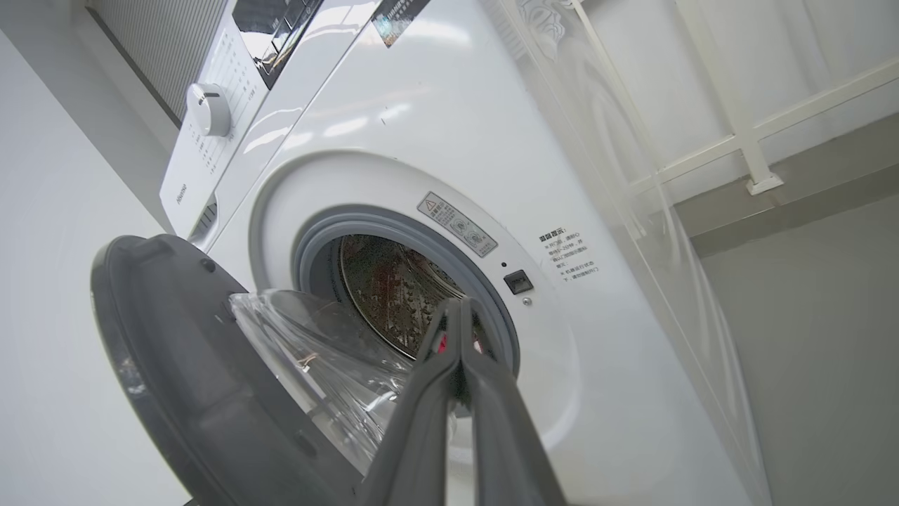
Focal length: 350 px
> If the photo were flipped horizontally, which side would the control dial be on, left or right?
Right
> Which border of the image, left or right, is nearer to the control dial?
Left
